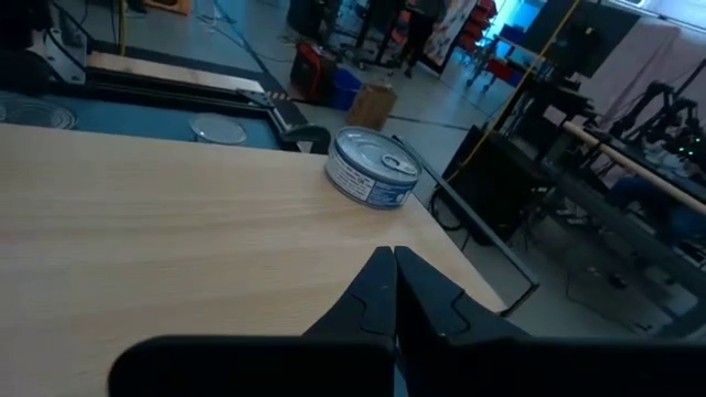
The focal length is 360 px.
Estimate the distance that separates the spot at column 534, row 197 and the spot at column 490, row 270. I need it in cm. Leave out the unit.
50.4
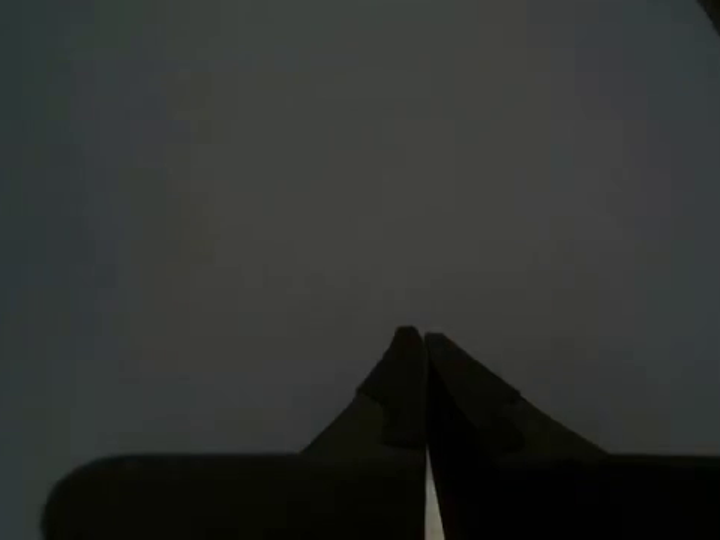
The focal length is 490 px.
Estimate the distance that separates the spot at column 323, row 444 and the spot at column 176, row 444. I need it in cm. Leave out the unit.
12.7
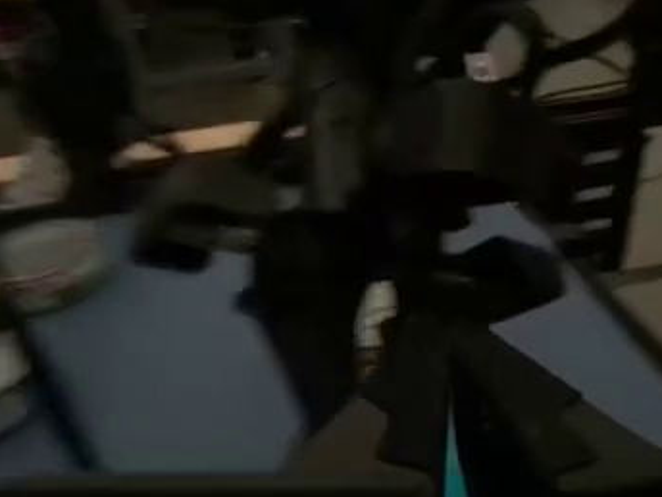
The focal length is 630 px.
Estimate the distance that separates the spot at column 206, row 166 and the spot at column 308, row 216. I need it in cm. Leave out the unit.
4.0
